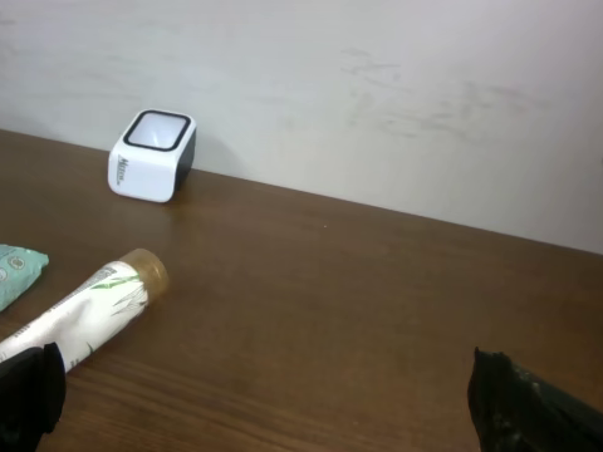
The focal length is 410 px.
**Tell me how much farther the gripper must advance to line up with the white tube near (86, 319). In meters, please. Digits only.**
0.158

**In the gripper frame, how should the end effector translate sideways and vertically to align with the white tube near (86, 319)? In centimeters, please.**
12.0 left, then 10.7 down

